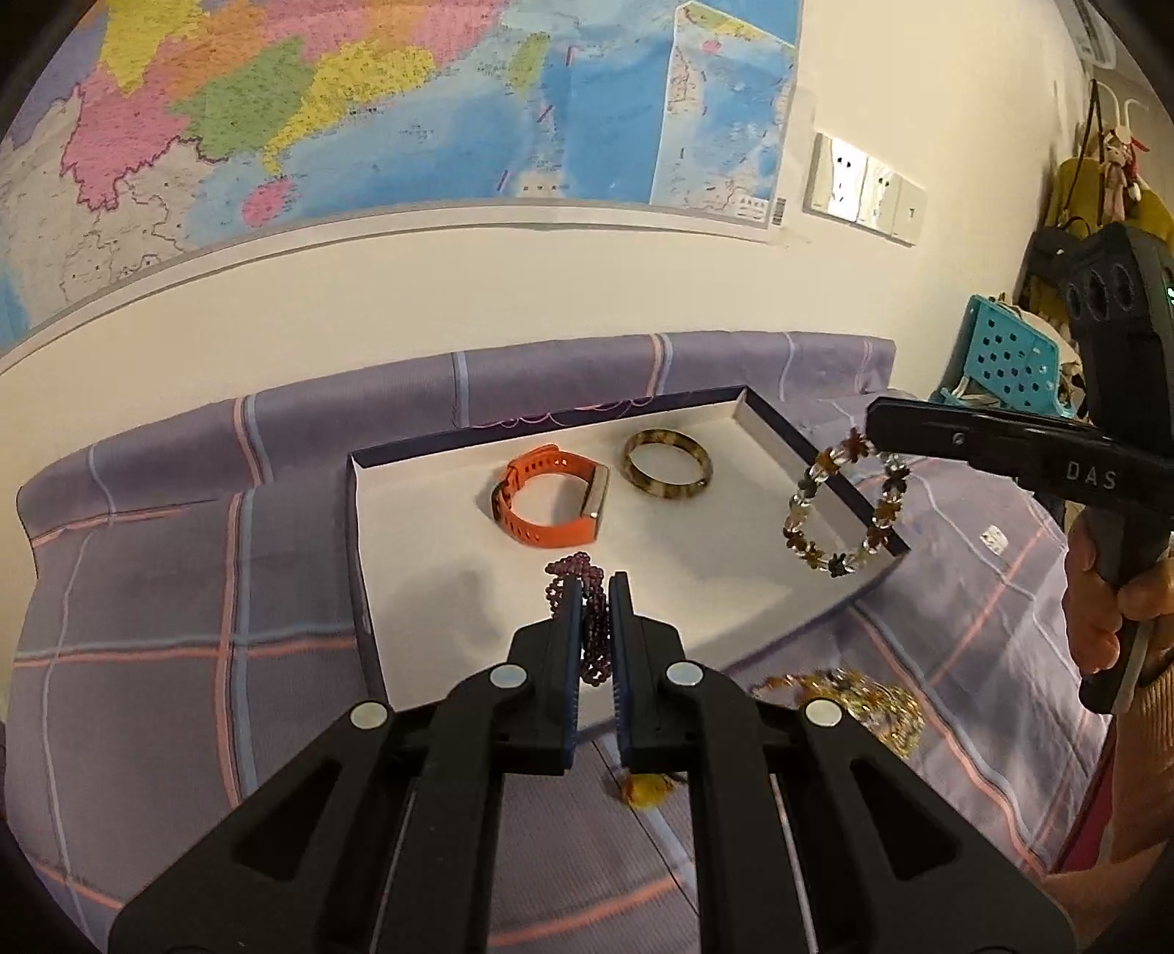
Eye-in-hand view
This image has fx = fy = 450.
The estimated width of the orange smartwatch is 6.0 centimeters.
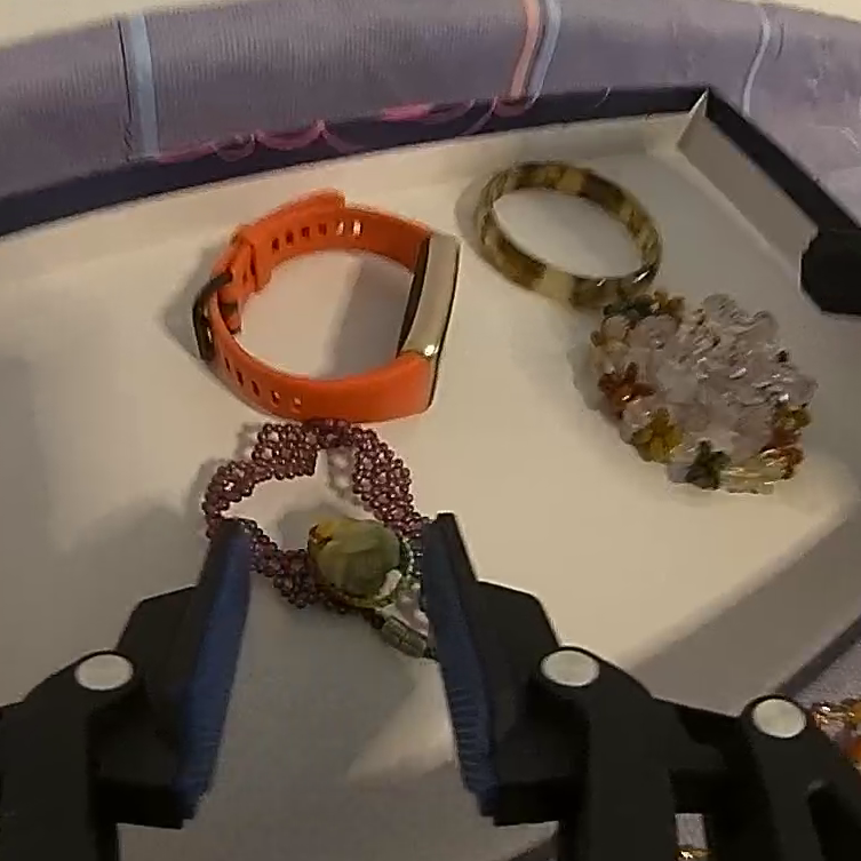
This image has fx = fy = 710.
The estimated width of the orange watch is 5.9 centimeters.
